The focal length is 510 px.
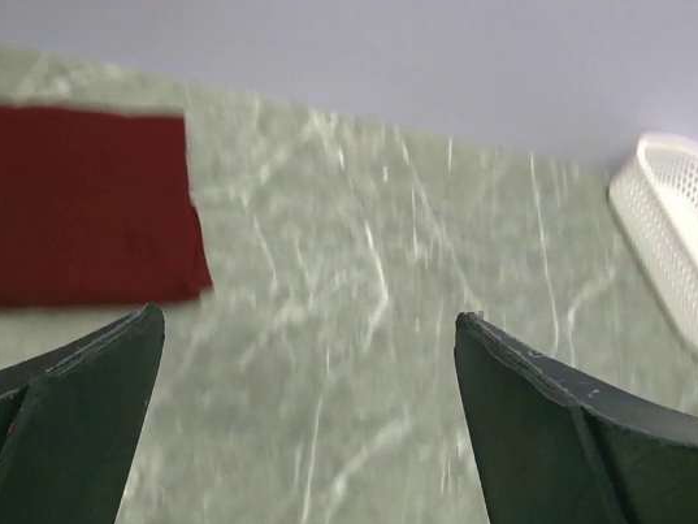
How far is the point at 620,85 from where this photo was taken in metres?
0.70

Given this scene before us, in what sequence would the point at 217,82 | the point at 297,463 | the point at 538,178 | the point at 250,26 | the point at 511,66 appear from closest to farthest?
the point at 297,463
the point at 250,26
the point at 217,82
the point at 511,66
the point at 538,178

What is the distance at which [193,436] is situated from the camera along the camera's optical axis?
15.64 inches

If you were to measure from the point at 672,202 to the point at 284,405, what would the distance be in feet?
2.58

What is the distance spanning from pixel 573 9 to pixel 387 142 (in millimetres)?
259

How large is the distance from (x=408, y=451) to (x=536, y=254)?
343 millimetres

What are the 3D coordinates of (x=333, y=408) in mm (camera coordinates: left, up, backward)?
(14, -132, -458)

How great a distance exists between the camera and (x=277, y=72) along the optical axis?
1.958ft

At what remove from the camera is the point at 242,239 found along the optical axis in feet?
1.66

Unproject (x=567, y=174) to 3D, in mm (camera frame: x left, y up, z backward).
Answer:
(-343, 137, -812)

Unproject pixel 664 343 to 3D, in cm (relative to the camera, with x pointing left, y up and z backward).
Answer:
(-42.7, -11.1, -70.1)

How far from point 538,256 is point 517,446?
0.62m

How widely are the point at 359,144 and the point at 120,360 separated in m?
0.56

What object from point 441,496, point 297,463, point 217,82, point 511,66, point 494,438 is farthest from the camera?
point 511,66

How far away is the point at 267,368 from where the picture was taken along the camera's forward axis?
451 mm

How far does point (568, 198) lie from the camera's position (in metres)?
0.78

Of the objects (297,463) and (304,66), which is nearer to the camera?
(297,463)

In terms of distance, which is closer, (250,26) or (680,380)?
(250,26)

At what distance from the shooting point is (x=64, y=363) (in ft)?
0.32

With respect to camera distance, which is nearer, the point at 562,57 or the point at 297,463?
the point at 297,463

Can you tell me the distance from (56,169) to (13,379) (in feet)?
1.37

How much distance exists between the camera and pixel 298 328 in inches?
19.02

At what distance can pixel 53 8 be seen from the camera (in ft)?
1.61
